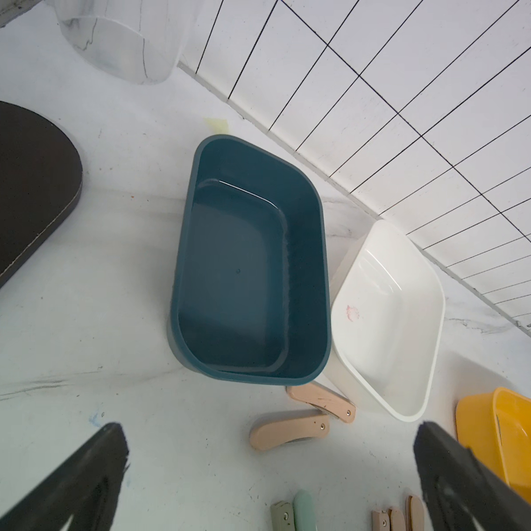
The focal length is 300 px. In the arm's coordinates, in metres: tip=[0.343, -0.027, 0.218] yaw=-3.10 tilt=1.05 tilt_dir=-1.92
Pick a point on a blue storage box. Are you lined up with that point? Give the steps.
Blue storage box: pixel (250, 328)
Where the gripper would land if lowered vertically: (131, 429)
Error right in the picture ≈ 0.108 m
Error up in the picture ≈ 0.093 m
Picture right, in the arm's axes = (cos(yaw), sin(yaw)) = (cos(-3.10), sin(-3.10)) = (-0.999, -0.042)
Picture up, in the arm's axes = (-sin(yaw), cos(yaw)) = (0.042, -0.999)
Move = error right · picture right + error up · picture up = 0.108 · (-0.999, -0.042) + 0.093 · (0.042, -0.999) = (-0.104, -0.097) m
Target = tip + move = (0.343, -0.027) + (-0.104, -0.097) = (0.239, -0.124) m
Length of the move = √((-0.104)² + (-0.097)²) = 0.142 m
Lined up (within 0.02 m)? 0.142 ≥ 0.02, so no
